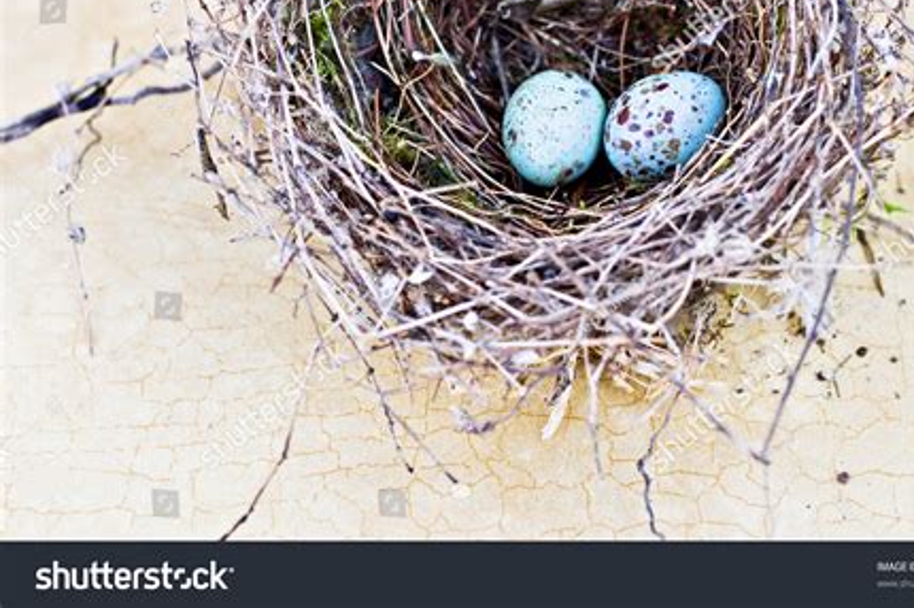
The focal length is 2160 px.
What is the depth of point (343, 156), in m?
0.428
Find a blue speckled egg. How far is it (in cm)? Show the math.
Position in the image: (553, 128)
Edges: (536, 183), (570, 73)
Apparent size = √((570 − 536)² + (183 − 73)²) = 115 px
Actual size ≈ 2.4 cm
Depth = focal length × actual size / apparent size = 2160 × 2.4 / 115 = 45.1 cm
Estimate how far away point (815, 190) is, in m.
0.404
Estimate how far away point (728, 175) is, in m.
0.420
